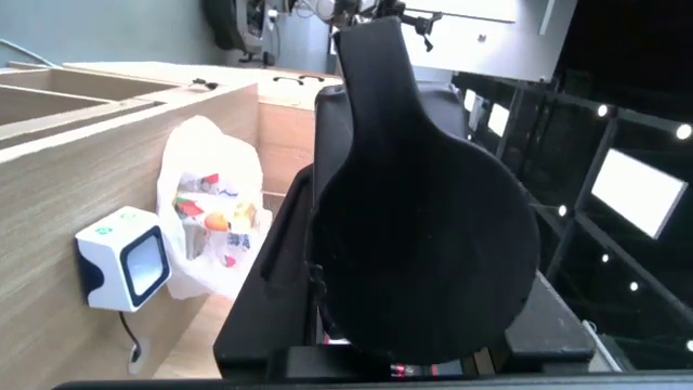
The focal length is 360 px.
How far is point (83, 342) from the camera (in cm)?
46.8
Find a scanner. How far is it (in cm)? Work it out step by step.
Position in the image: (123, 271)
Opposite edges: (114, 211), (131, 310)
Apparent size = √((131 - 114)² + (310 - 211)²) = 100 px
Actual size ≈ 13.4 cm
Distance from the camera = focal length · actual size / apparent size = 360 · 13.4 / 100 = 48.2 cm
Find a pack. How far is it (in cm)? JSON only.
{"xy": [216, 220], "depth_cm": 61.2}
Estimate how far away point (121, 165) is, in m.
0.484
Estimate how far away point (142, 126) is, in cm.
51.2
